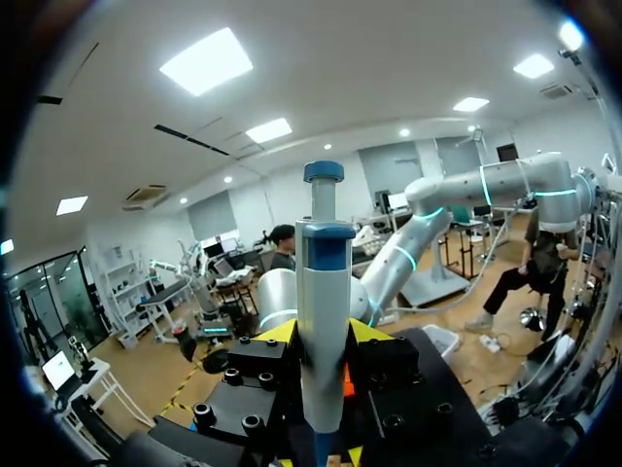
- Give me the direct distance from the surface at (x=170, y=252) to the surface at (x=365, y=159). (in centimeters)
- 583.2 cm
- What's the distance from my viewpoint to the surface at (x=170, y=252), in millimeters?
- 4525 mm
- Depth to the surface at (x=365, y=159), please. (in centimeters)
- 503.3 cm
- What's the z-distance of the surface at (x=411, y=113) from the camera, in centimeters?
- 300.6 cm
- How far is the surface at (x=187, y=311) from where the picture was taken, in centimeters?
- 347.0 cm
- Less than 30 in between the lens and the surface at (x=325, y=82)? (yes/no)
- No
